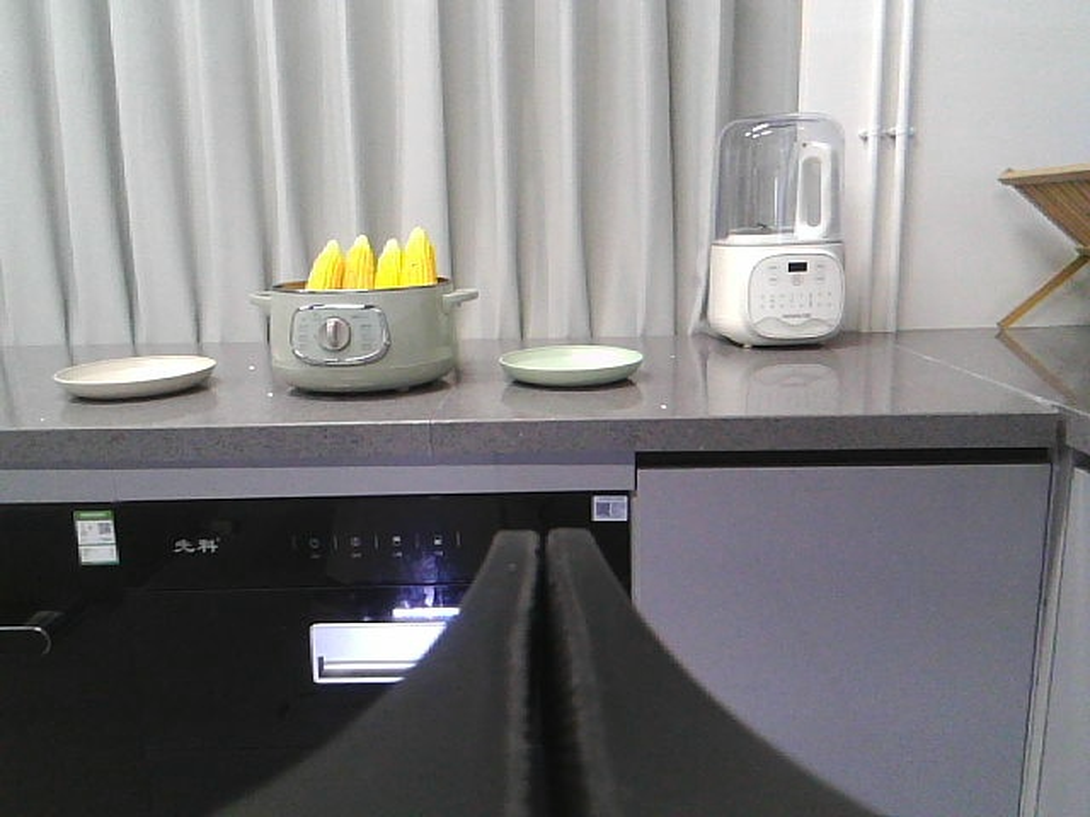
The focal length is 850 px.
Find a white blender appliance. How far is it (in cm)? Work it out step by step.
Location: (777, 237)
Edge pixels: (773, 116), (773, 344)
Apparent span = 344 - 116 = 228 px
Real span ≈ 35.5 cm
Depth = focal length × real span / apparent span = 850 × 35.5 / 228 = 132.3 cm
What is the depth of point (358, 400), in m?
1.031
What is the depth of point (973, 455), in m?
0.931
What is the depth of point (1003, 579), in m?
0.957
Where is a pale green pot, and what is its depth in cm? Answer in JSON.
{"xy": [358, 336], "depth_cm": 100.8}
